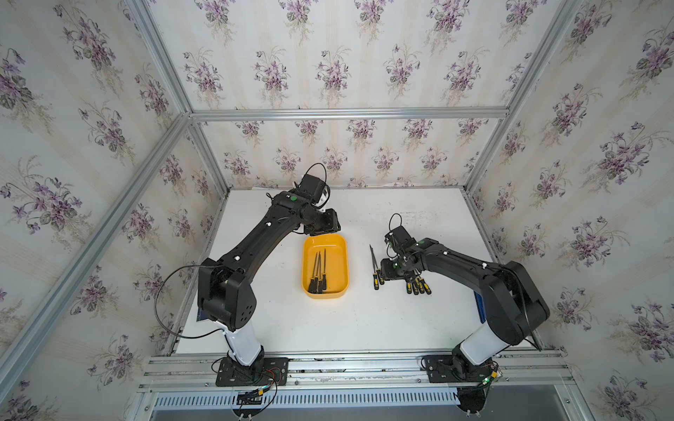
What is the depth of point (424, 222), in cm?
111.2
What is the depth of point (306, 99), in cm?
95.4
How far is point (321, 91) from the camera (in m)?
0.929
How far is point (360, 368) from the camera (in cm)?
76.6
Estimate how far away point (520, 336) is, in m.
0.445
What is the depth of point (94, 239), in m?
0.581
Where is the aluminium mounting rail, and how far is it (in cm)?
(388, 370), 76.4 cm
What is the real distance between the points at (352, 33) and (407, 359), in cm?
101.9
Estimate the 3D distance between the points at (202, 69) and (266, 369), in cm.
97.2
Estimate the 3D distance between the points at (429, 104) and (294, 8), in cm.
55.4
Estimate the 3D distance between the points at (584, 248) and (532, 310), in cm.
42.3
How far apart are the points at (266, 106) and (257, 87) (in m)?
0.071
